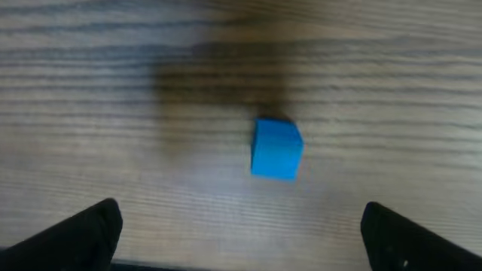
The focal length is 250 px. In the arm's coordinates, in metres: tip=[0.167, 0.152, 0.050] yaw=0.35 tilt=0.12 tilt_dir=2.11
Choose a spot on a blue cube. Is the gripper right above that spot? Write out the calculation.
Blue cube: pixel (276, 149)
Going straight down, the gripper lands at: (244, 145)
Offset right in the picture: about 0.018 m
Offset up in the picture: about 0.009 m
Picture right, in the arm's axes = (cos(yaw), sin(yaw)) = (cos(0.35), sin(0.35)) = (0.939, 0.343)
Picture up, in the arm's axes = (-sin(yaw), cos(yaw)) = (-0.343, 0.939)
Move = offset right * picture right + offset up * picture up = 0.018 * (0.939, 0.343) + 0.009 * (-0.343, 0.939) = (0.014, 0.015) m
Target = tip + move = (0.167, 0.152) + (0.014, 0.015) = (0.181, 0.167) m
Distance to move = sqrt(0.014^2 + 0.015^2) = 0.021 m
Lined up (within 0.02 m)? 0.021 >= 0.02, so no
